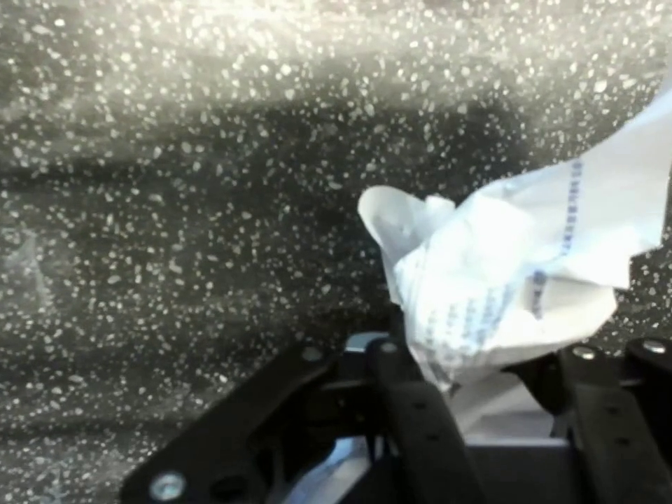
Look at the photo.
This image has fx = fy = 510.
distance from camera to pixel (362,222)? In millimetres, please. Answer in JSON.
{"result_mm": 160}
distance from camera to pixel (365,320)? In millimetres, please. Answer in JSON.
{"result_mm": 170}
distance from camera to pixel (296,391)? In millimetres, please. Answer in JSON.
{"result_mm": 108}
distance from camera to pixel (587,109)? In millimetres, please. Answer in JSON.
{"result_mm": 157}
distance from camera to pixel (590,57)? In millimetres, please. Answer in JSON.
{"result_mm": 153}
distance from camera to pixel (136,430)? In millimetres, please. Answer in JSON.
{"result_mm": 173}
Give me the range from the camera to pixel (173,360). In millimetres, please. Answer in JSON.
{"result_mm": 167}
